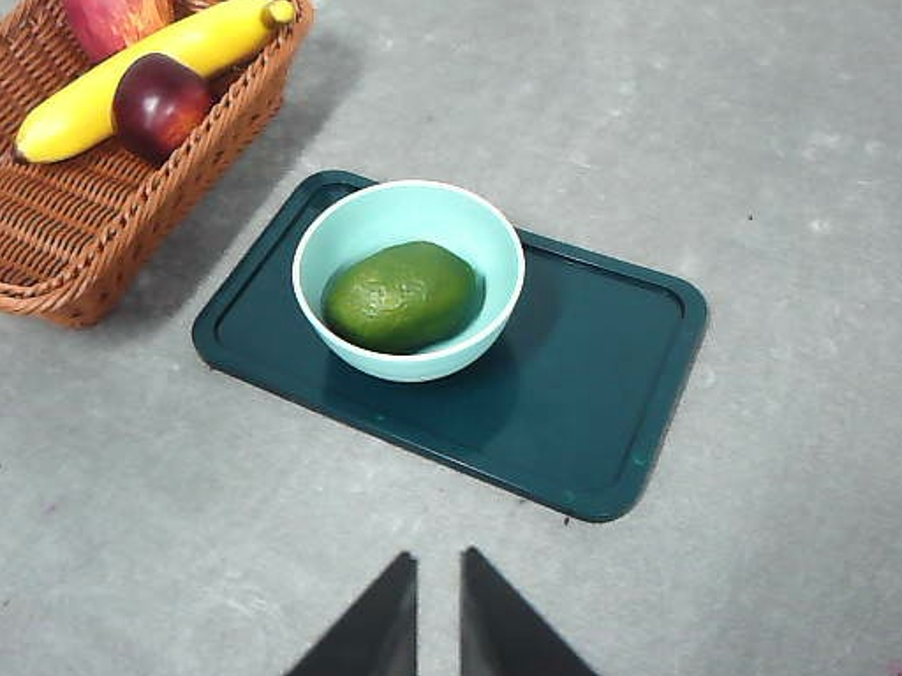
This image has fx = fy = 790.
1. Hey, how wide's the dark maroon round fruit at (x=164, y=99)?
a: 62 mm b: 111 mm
a
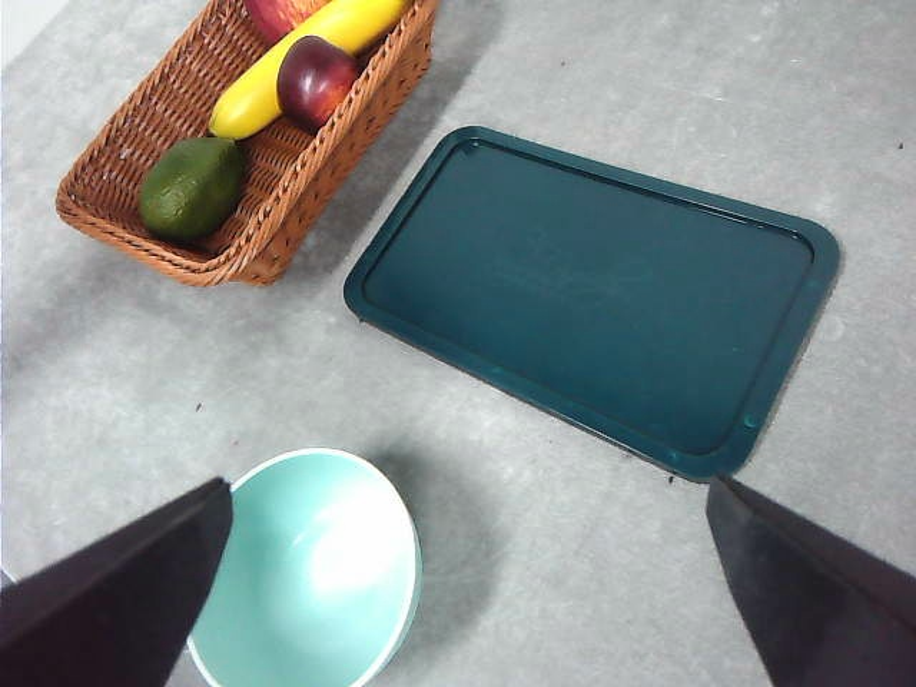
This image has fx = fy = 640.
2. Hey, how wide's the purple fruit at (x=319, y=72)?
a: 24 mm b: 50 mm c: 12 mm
b
